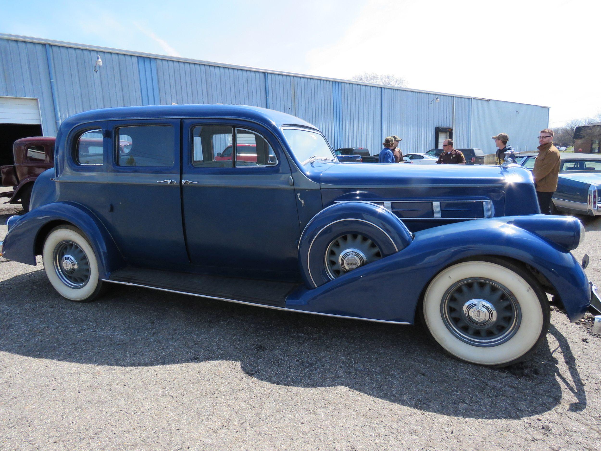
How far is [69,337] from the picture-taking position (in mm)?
2941

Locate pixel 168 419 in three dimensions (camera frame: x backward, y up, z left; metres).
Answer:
(-2.00, -1.05, 0.71)

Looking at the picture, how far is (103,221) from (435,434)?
3.26m

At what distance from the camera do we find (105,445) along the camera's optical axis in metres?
1.82

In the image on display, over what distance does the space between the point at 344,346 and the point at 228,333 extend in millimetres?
936

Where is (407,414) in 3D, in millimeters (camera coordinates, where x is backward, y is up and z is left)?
(-1999, -1024, -577)

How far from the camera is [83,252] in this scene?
3.63 metres

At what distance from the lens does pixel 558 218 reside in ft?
7.80

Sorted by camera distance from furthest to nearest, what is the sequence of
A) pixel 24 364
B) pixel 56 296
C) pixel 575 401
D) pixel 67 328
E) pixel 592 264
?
pixel 592 264 > pixel 56 296 > pixel 67 328 > pixel 24 364 > pixel 575 401

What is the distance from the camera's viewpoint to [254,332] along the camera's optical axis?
2971mm

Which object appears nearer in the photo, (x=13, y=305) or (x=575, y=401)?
(x=575, y=401)

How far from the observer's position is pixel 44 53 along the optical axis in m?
11.8

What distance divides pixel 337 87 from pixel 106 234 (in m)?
17.1

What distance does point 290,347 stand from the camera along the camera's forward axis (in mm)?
2734

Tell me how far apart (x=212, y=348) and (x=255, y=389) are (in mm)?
626

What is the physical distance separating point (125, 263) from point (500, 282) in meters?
3.27

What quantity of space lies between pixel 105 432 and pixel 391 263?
6.20 ft

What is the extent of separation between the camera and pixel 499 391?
7.10ft

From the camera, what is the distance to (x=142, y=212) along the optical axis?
3.38 metres

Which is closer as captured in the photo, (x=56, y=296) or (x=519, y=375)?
(x=519, y=375)

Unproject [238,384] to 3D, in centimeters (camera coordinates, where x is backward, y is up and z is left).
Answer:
(-230, -99, 39)

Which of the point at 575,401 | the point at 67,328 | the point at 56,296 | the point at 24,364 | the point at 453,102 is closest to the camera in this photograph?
the point at 575,401

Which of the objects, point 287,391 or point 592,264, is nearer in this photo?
point 287,391
